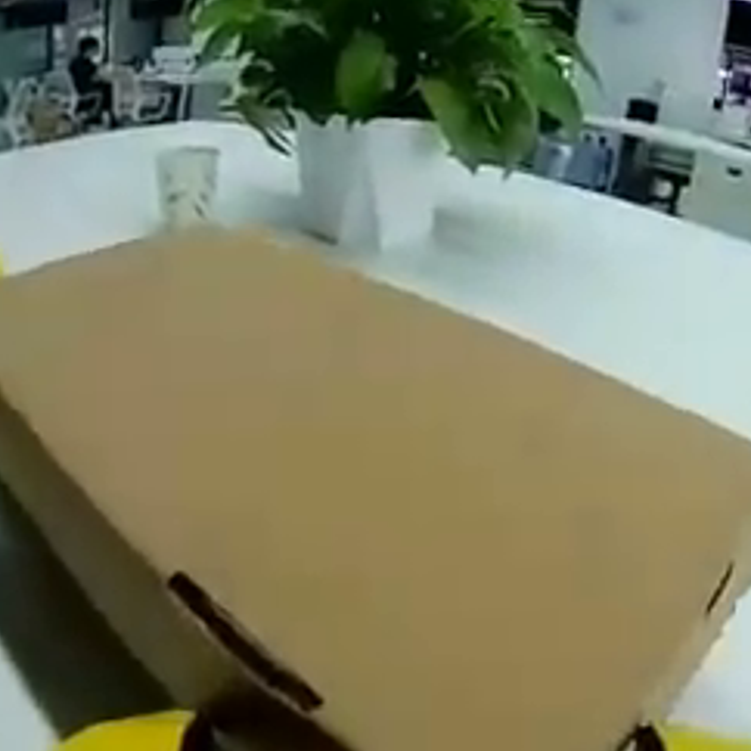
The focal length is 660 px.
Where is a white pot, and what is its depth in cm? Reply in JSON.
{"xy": [370, 175], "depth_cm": 56.7}
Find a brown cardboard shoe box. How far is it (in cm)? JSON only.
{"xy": [383, 532], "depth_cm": 12.2}
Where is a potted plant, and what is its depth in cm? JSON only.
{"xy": [392, 63], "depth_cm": 44.8}
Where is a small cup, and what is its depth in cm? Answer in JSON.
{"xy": [184, 172], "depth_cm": 60.4}
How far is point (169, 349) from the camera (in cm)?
17.3
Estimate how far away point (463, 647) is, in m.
0.103
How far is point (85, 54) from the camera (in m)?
5.214
